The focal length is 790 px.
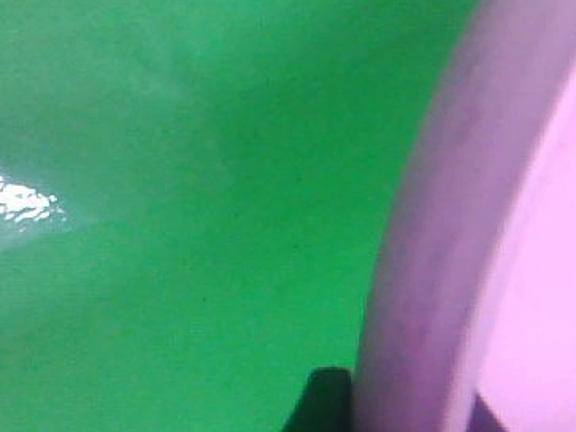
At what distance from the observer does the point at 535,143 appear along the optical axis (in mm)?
74

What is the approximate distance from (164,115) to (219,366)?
0.093 metres

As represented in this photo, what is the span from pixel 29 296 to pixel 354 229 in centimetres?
11.3

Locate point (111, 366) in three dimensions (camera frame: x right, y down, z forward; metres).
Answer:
(-0.056, 0.048, 0.263)

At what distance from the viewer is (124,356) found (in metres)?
0.264

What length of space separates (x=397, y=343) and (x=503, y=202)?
0.064 ft

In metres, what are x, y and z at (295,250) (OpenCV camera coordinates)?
(0.003, 0.012, 0.283)

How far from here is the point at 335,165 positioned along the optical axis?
280 mm

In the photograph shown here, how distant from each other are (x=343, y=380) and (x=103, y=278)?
0.510 feet

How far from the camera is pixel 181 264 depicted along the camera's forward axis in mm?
263

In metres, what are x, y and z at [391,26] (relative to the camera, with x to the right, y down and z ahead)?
(0.035, -0.065, 0.271)

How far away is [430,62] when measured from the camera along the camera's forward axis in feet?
0.932

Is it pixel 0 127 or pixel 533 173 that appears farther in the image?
pixel 0 127

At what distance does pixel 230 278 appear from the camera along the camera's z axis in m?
0.274

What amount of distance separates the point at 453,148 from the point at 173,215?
18.3 cm

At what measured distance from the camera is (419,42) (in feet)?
0.915

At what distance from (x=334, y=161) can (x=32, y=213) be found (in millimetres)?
100

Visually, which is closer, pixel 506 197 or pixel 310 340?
pixel 506 197

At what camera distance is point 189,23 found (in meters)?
0.238

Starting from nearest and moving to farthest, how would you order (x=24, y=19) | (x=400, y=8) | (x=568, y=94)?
1. (x=568, y=94)
2. (x=24, y=19)
3. (x=400, y=8)

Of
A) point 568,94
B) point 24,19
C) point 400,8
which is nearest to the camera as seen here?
point 568,94

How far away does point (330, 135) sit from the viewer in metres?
0.274

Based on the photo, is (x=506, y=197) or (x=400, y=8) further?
(x=400, y=8)
